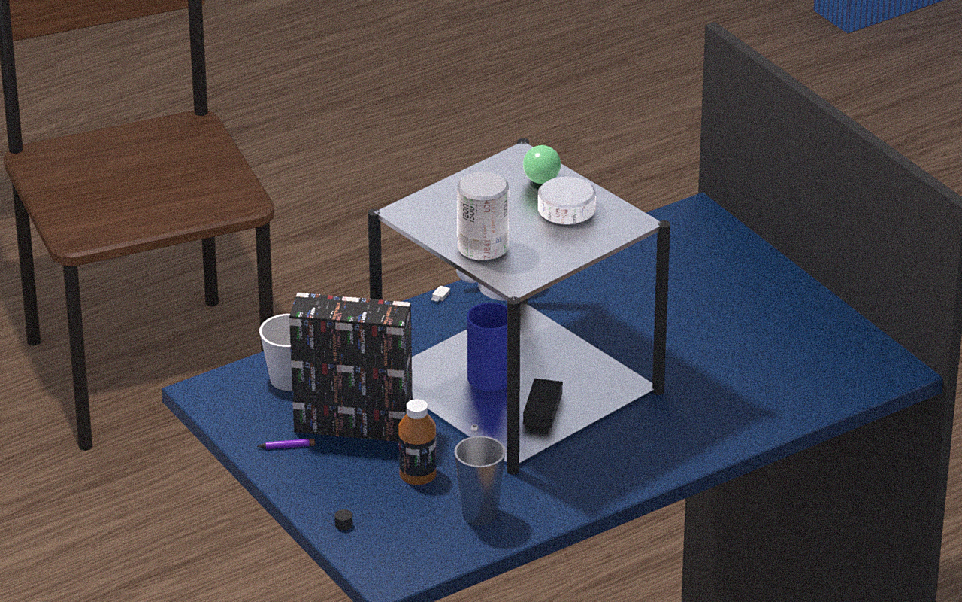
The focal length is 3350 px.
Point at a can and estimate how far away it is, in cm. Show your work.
Location: (567, 200)
Opposite edges: (538, 200), (595, 200)
Apparent size = 595 − 538 = 57 px
Physical size ≈ 8.3 cm
Distance = focal length × physical size / apparent size = 3350 × 8.3 / 57 = 487.8 cm
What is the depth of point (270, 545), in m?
6.277
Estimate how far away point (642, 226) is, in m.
4.899
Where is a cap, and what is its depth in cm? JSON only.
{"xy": [343, 519], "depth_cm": 479.2}
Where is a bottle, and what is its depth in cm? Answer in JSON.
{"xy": [417, 445], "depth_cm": 484.7}
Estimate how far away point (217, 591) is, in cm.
616.7
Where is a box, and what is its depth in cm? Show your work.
Location: (350, 366)
Opposite edges: (290, 362), (411, 372)
Apparent size = √((411 − 290)² + (372 − 362)²) = 121 px
Physical size ≈ 17.8 cm
Distance = focal length × physical size / apparent size = 3350 × 17.8 / 121 = 492.8 cm
